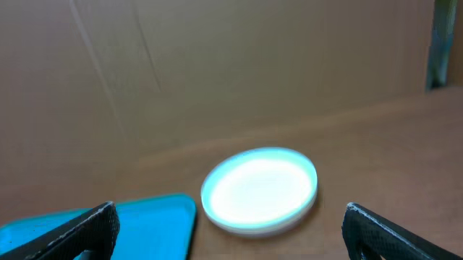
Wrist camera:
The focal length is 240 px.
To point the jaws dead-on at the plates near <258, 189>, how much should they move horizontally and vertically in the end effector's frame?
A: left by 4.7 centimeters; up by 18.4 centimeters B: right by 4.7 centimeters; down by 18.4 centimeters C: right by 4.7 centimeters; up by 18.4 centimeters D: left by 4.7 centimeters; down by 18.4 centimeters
B
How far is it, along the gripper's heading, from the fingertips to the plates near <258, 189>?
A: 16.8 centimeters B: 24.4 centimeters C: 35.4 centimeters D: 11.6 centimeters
B
